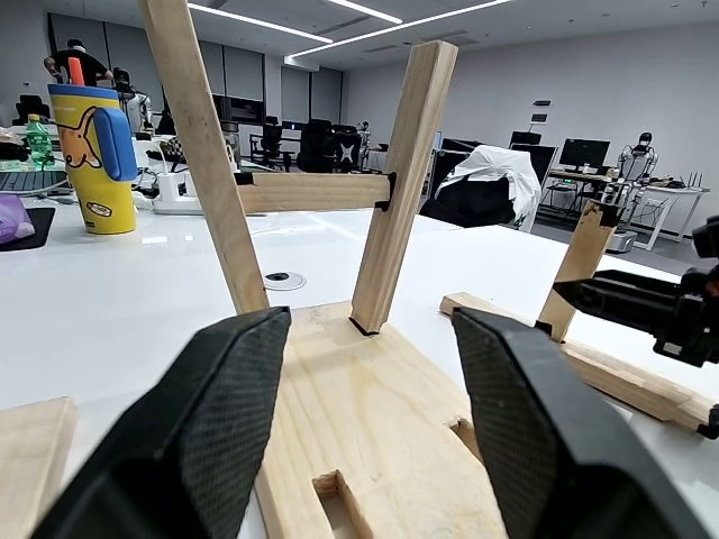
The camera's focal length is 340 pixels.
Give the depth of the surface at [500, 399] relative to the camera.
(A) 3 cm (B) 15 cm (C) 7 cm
C

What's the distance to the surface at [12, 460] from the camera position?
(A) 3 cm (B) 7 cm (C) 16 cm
C

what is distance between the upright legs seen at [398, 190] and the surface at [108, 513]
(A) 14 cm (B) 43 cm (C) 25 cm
C

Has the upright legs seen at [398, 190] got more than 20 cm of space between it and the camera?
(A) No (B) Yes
B

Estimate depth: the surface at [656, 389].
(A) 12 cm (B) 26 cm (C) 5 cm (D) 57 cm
B

